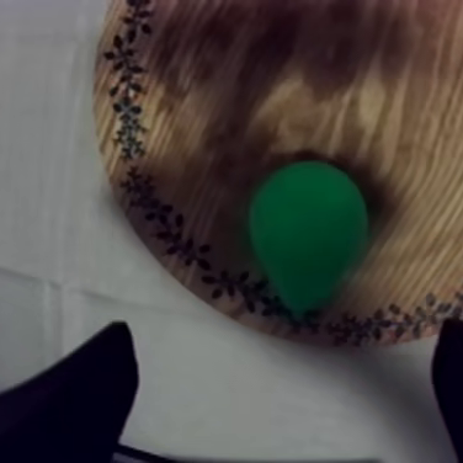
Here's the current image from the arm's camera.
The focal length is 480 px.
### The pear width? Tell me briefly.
2.4 inches

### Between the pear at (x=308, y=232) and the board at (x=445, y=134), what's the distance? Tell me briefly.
Just about 3.9 inches.

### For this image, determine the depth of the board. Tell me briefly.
Its depth is about 10.2 inches.

